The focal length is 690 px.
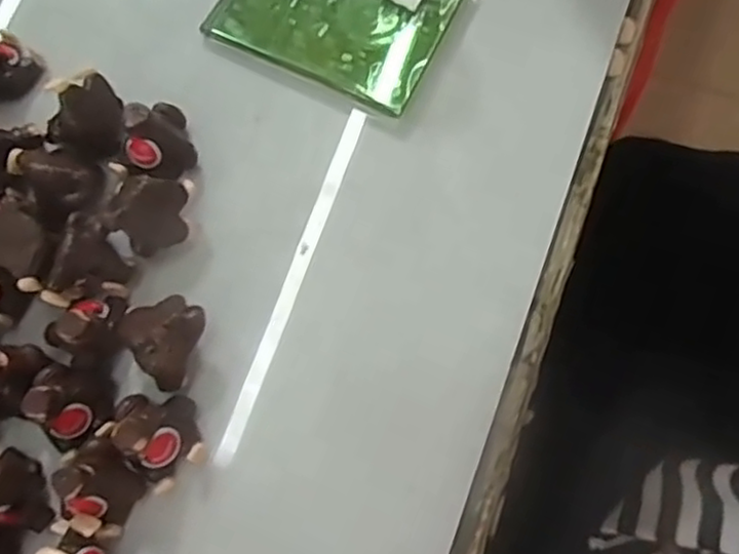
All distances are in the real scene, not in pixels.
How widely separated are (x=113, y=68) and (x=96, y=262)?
6.8cm

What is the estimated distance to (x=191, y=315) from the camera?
180 millimetres

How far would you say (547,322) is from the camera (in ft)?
0.657

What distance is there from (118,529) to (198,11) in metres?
0.155

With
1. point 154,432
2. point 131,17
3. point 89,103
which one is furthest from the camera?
point 131,17

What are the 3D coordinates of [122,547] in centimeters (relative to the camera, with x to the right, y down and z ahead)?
(-6.4, 7.0, 17.6)

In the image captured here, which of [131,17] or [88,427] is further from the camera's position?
[131,17]

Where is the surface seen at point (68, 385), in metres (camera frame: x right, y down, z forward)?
(-0.078, 0.028, 0.175)

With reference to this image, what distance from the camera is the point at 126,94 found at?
210 mm

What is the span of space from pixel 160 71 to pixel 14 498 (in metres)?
0.130

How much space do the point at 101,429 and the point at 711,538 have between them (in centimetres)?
21.8

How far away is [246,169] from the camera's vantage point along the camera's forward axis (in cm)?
20.7

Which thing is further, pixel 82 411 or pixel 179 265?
pixel 179 265

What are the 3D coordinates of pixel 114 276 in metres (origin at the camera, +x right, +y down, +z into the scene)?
(-0.071, 0.000, 0.188)

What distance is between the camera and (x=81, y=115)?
192 mm

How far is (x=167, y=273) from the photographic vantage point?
0.644ft

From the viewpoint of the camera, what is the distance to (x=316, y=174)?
8.22 inches

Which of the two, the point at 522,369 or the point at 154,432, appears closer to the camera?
the point at 154,432

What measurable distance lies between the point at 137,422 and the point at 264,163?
84mm

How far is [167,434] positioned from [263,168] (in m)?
0.082

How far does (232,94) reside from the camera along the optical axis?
21.1cm

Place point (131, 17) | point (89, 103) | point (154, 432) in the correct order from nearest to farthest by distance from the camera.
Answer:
1. point (154, 432)
2. point (89, 103)
3. point (131, 17)

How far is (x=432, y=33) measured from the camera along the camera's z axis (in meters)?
0.208
